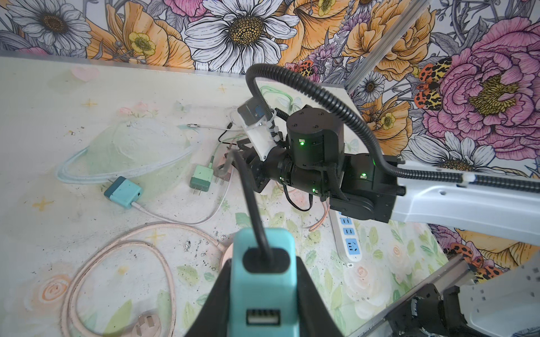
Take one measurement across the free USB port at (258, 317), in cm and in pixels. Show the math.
True size ≈ 1.2 cm
Edge pixels: (246, 317), (280, 317)
Size in pixels = 280 - 246 = 34 px
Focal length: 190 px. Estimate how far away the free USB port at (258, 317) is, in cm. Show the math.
Depth = focal length × true size / size in pixels = 190 × 1.2 / 34 = 6.7 cm
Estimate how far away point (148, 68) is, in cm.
55.1
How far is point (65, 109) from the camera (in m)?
0.404
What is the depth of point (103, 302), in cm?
29.1
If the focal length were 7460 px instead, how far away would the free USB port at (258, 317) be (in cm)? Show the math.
Depth = focal length × true size / size in pixels = 7460 × 1.2 / 34 = 263.3 cm
